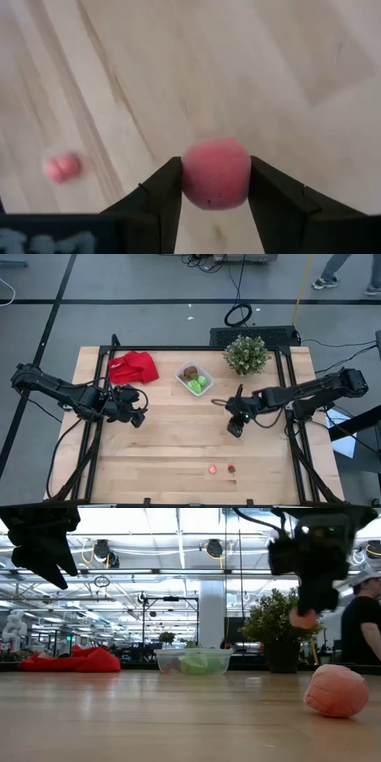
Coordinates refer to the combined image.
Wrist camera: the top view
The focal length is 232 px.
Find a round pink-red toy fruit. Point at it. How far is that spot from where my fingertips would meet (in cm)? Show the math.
Where the fingertips would meet: at (213, 166), depth ≈ 10.9 cm
Round pink-red toy fruit: at (216, 174), depth ≈ 8.9 cm
Ahead = object depth − fingertip depth = 8.9 − 10.9 = -2.0 cm
Right of the fingertips ≈ -0.1 cm
Down from the fingertips ≈ 0.0 cm
Straight-line distance = √(ahead² + right² + down²) = √((-2.0)² + (-0.1)² + 0.0²) = 2.0 cm
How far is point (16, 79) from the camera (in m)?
0.29
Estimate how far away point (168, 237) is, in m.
0.07
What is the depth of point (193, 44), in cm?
20.5
